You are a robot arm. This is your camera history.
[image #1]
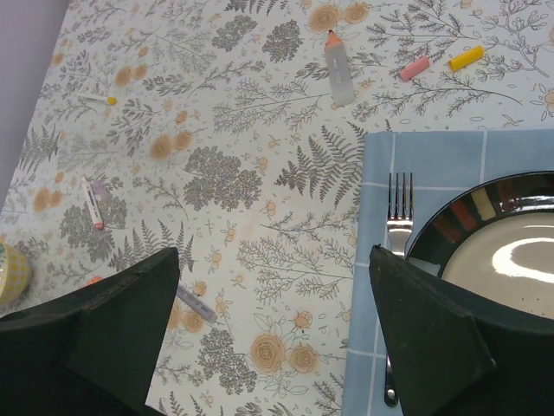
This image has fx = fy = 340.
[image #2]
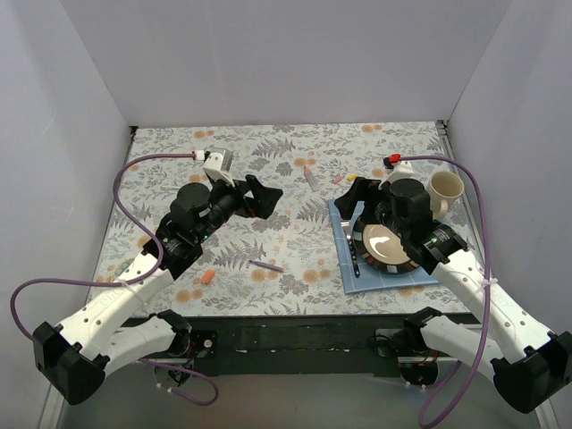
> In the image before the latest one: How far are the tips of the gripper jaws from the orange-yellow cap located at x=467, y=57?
32.4 centimetres.
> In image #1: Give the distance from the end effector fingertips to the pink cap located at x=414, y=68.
31.3 centimetres.
